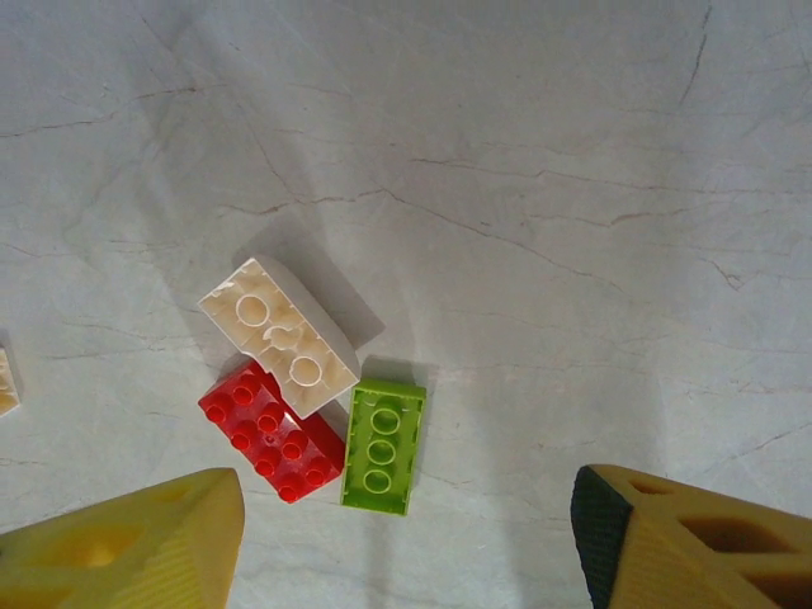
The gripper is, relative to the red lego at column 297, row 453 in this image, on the right.
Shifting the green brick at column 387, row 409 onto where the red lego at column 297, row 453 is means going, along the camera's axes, 3.9 cm left, 1.9 cm down and 0.1 cm forward.
